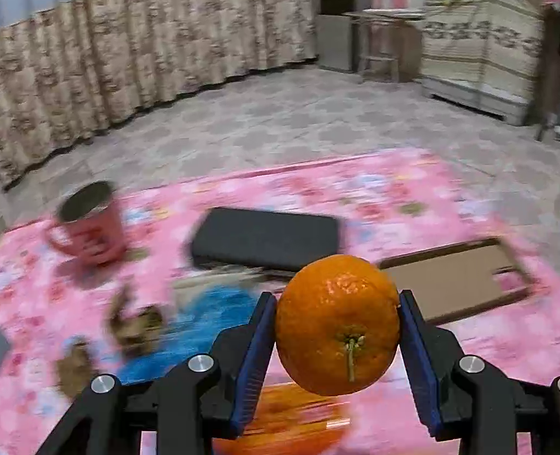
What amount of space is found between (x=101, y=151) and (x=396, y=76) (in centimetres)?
210.9

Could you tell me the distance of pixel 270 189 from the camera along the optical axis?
41.2cm

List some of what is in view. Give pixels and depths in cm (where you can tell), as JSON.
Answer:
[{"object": "orange", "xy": [338, 325], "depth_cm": 9.6}, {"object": "table", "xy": [499, 362]}]

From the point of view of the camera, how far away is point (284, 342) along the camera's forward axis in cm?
10.4

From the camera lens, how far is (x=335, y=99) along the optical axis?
2.042 metres

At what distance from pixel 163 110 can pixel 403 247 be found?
2287 millimetres

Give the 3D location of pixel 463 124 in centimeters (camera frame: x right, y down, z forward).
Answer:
(102.5, -59.3, 165.6)

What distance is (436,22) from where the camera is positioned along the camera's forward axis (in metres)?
1.661

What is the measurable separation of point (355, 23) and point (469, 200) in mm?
2545

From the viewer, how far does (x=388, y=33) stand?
2.260m

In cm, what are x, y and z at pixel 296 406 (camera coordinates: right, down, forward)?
(0.7, 11.6, 19.8)

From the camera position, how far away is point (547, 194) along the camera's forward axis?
3.573ft

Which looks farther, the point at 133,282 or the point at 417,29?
the point at 417,29

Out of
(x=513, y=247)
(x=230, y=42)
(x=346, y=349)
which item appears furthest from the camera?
(x=230, y=42)

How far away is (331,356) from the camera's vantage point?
9.6cm

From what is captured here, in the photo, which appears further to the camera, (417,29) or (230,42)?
(230,42)

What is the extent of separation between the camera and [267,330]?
10.2 centimetres

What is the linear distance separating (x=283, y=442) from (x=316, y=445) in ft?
0.068
